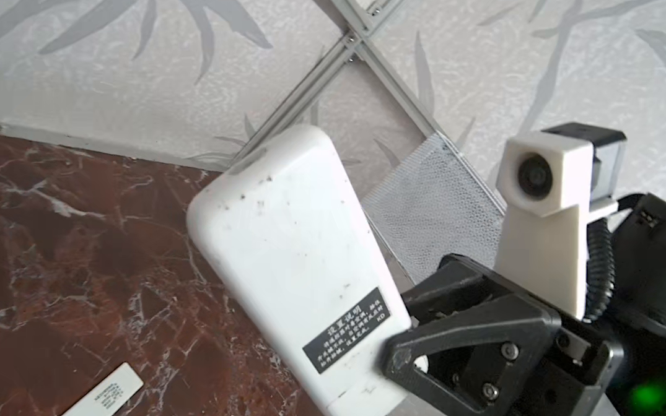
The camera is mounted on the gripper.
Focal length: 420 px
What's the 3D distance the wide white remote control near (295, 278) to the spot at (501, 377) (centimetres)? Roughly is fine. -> 12
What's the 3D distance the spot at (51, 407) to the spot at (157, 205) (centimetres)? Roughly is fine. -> 33
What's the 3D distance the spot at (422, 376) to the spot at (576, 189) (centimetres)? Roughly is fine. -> 10
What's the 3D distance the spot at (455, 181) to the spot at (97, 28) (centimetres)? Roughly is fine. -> 58
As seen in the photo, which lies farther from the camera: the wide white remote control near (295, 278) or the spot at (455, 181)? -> spot at (455, 181)
